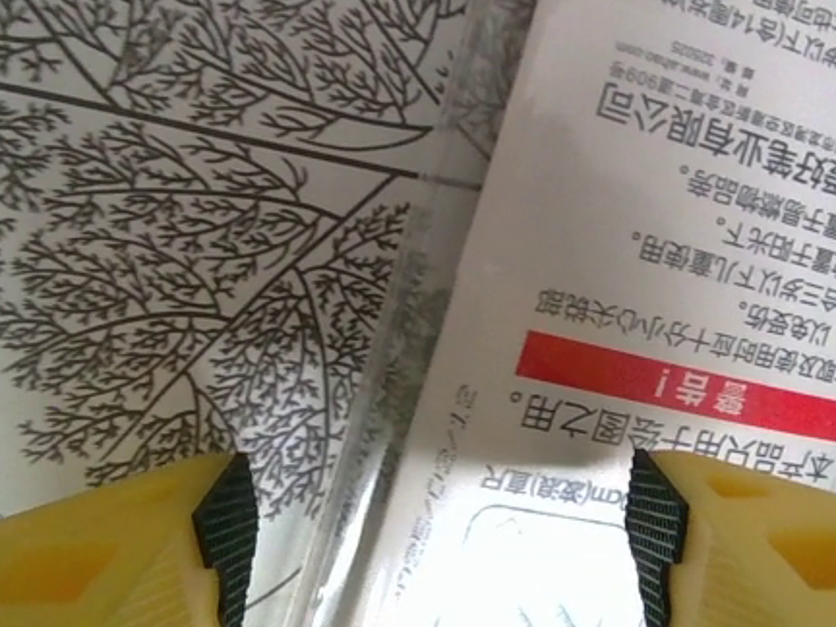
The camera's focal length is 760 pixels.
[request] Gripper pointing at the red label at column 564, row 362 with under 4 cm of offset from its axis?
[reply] Yes.
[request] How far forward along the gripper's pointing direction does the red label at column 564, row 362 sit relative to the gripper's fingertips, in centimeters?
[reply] 1.8 cm from the fingertips.
